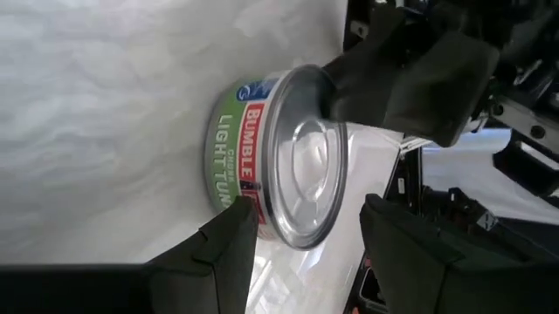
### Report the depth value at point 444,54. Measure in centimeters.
I'd say 13.4 centimeters.

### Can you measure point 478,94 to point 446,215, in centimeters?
Roughly 67.6 centimeters.

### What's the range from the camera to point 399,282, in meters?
About 0.076 meters.

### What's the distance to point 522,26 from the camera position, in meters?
The camera is 0.135 meters from point 522,26.

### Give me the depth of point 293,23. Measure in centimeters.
It's roughly 16.5 centimeters from the lens.

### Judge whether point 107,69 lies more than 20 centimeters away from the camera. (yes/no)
no

